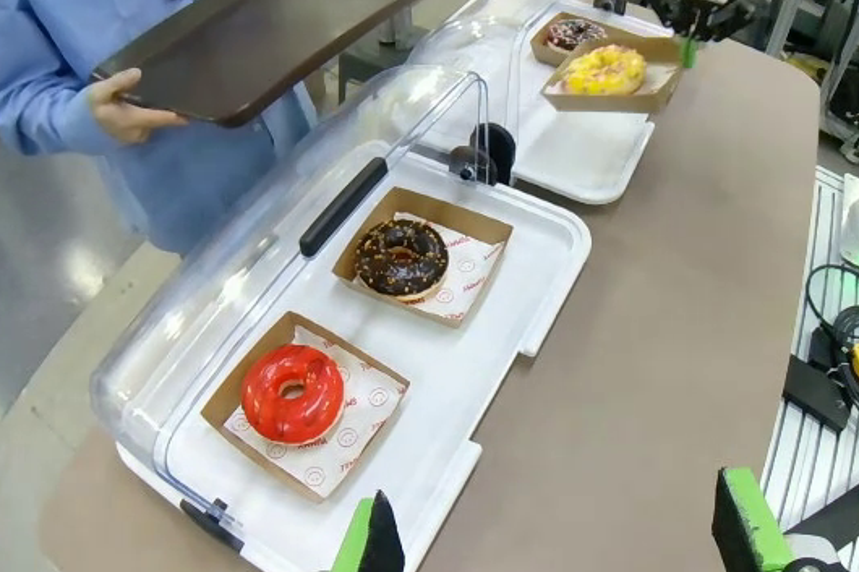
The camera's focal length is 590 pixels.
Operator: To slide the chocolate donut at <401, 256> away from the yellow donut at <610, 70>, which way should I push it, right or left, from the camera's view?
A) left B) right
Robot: A
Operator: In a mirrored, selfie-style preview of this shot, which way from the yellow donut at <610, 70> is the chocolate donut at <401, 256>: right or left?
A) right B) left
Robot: A
